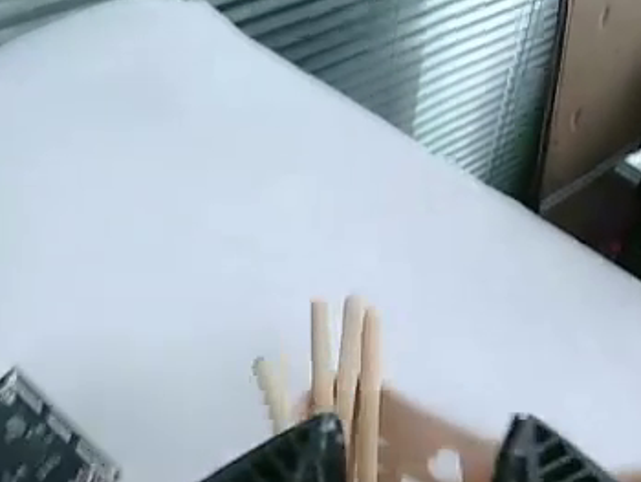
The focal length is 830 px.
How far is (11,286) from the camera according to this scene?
1.452 feet

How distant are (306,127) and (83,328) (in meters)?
0.209

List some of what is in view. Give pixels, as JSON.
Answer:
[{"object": "upright chopsticks", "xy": [352, 385]}]

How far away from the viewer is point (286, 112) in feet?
1.859

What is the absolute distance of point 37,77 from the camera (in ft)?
1.906

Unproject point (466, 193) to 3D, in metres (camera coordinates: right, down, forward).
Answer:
(0.090, -0.030, 0.514)

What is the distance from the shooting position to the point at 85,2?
0.650 meters

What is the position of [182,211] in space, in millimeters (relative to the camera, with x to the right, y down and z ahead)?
(-80, -17, 490)

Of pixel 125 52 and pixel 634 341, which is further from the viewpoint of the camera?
pixel 125 52

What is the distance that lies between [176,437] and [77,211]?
16.6cm

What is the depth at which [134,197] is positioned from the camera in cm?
49.8

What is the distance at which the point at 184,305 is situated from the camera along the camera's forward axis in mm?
439

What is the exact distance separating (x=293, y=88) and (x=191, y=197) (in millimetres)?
132

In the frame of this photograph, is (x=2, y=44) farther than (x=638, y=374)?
Yes

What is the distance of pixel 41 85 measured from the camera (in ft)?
1.883

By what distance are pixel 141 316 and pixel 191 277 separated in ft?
0.117

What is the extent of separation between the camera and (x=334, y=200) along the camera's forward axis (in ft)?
1.653
